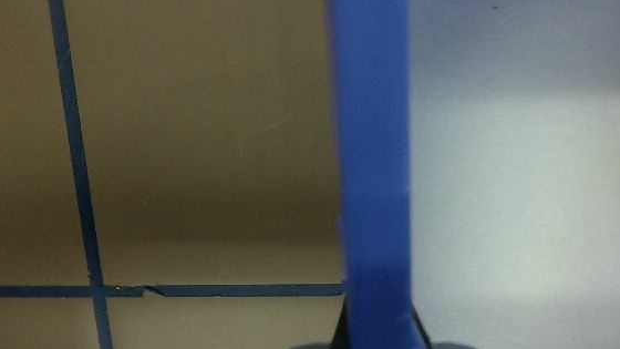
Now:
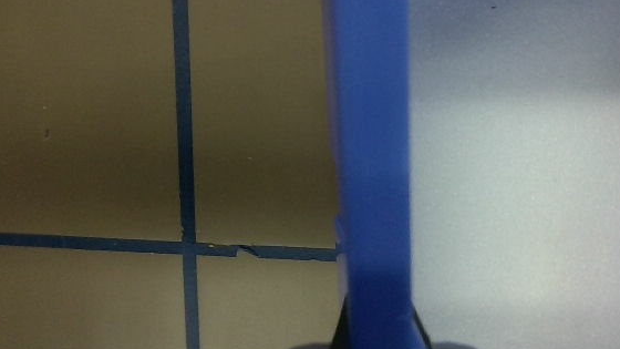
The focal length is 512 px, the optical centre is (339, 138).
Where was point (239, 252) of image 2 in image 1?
[145, 292]
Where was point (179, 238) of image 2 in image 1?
[87, 282]
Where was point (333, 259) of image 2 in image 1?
[236, 294]
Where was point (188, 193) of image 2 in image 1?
[91, 239]
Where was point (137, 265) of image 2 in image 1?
[51, 310]
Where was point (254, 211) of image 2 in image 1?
[155, 252]
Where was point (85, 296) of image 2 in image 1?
[6, 342]
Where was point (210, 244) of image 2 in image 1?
[117, 286]
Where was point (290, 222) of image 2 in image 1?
[191, 261]
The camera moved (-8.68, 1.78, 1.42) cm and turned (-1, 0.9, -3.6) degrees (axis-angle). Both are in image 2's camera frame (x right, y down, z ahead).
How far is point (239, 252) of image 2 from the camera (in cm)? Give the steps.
In image 1: (145, 292)
Lens distortion: small
With the camera's turn undone = (145, 292) rotated by (1, -0.9, 3.6) degrees = (128, 271)
Disparity in x = 128 - 239 = -111 px
Pixels from centre = 128 - 339 = -211 px
Depth = (focal length * move right - pixels from centre * move ahead) / disparity = (512 * (-8.68) - (-211) * 1.42) / (-111) = (-4444.16 - (-299.62)) / (-111) = -4144.54 / (-111) = 37.3 cm
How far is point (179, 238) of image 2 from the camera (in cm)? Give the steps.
In image 1: (87, 282)
Lens distortion: small
With the camera's turn undone = (87, 282) rotated by (1, -0.9, 3.6) degrees = (70, 257)
Disparity in x = 70 - 179 = -109 px
Pixels from centre = 70 - 339 = -269 px
Depth = (focal length * move right - pixels from centre * move ahead) / disparity = (512 * (-8.68) - (-269) * 1.42) / (-109) = (-4444.16 - (-381.98)) / (-109) = -4062.18 / (-109) = 37.3 cm
